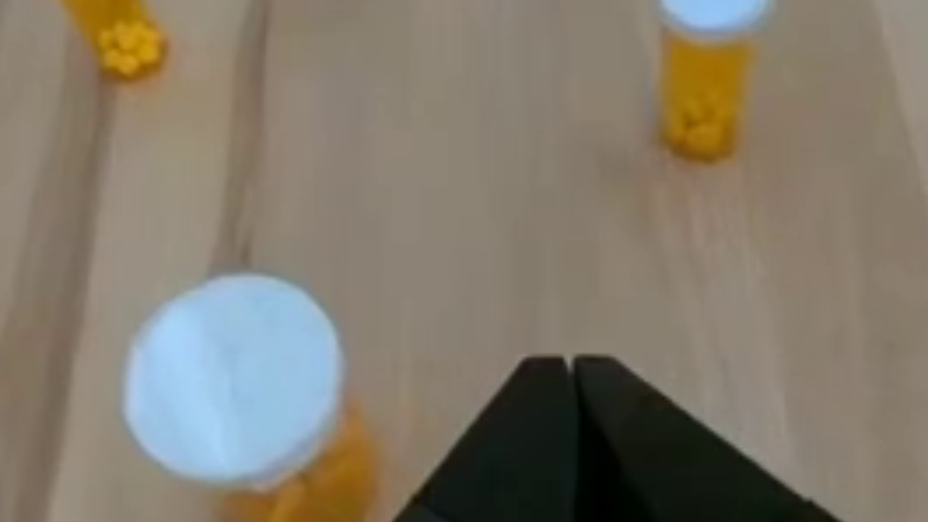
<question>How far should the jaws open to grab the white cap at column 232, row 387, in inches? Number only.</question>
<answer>1.8</answer>
